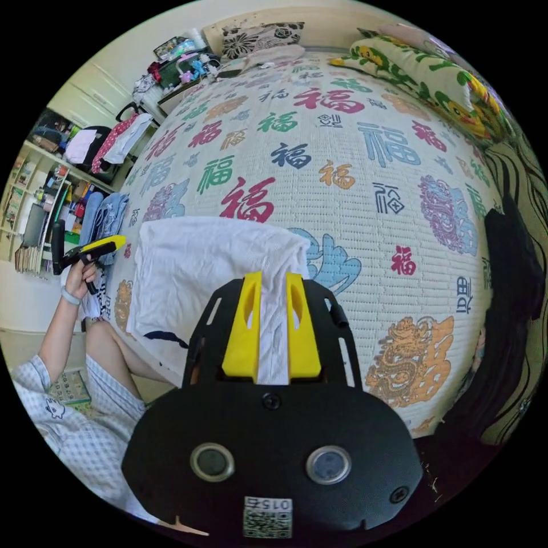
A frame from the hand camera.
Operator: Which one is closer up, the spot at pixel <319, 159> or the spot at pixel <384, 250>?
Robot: spot at pixel <384, 250>
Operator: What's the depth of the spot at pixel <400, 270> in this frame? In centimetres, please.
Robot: 23.1
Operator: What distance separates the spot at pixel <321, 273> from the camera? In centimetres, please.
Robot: 26.4
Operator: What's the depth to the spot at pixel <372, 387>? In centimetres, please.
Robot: 21.6
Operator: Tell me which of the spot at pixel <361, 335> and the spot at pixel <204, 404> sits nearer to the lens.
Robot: spot at pixel <204, 404>
